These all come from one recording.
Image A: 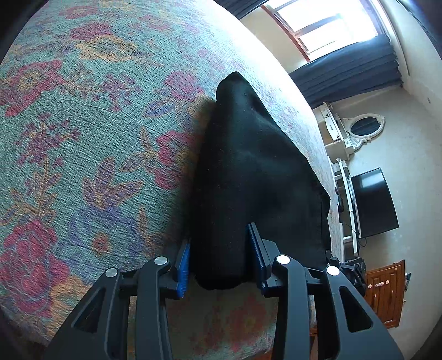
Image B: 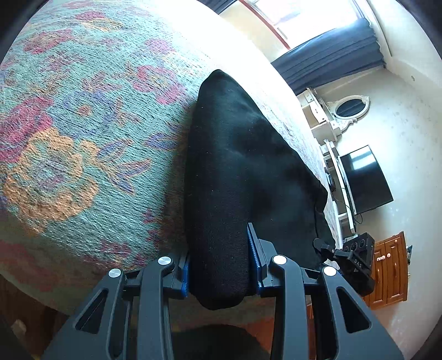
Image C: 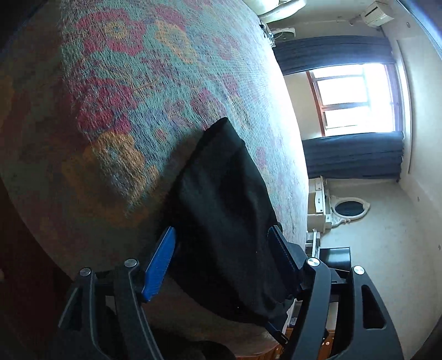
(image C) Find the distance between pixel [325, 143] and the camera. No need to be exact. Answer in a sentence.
The camera is 274 cm from pixel [325, 143].
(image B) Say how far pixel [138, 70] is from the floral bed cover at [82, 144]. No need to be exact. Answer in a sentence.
I get 12 cm.
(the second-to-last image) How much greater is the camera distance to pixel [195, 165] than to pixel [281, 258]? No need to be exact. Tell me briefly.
Roughly 5 cm.
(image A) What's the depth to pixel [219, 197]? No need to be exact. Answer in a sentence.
I'd estimate 11 cm.
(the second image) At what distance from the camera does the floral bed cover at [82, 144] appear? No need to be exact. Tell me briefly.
Somewhere near 9 cm.
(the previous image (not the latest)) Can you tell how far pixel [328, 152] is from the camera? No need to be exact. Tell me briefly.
199 cm or so.
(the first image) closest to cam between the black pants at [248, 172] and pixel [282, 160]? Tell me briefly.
Closer: the black pants at [248, 172]
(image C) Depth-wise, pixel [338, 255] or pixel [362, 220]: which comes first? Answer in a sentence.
Pixel [338, 255] is in front.
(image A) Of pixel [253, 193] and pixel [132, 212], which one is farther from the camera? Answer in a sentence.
It's pixel [253, 193].
